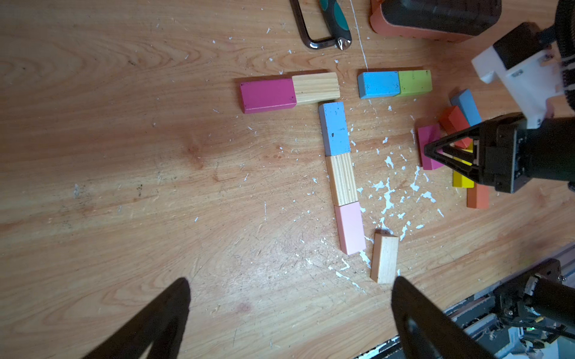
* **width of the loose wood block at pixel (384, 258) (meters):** 0.033
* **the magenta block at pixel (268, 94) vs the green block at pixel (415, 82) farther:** green block
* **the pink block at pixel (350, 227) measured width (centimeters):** 3.3
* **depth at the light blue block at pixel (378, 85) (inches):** 10.6
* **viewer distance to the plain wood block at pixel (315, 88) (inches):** 9.5
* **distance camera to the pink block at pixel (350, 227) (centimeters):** 25.5
